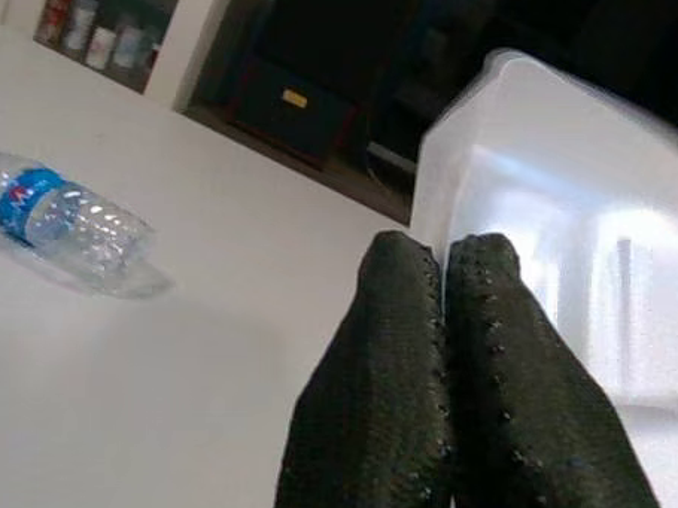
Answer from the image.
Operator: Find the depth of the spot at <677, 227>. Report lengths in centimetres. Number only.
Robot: 13.0
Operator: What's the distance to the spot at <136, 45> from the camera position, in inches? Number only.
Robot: 49.2
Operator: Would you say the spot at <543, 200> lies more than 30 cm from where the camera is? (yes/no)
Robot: No.
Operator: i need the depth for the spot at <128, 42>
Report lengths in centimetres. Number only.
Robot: 124.3
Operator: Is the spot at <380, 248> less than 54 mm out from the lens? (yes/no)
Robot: No.
